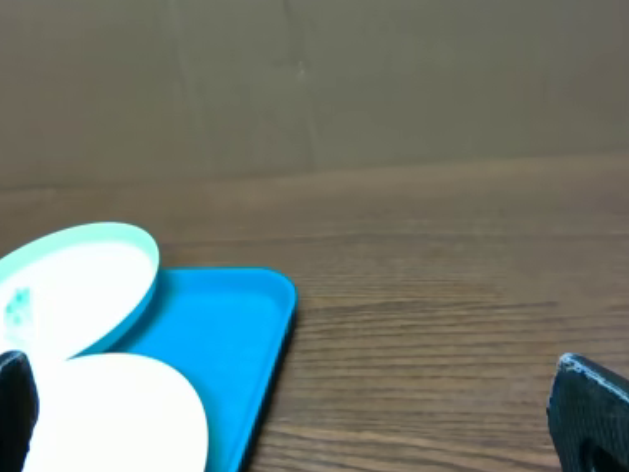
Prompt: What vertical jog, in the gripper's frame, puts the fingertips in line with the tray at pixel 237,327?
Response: 7.7 in down.

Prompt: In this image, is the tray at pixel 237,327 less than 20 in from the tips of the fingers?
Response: Yes.

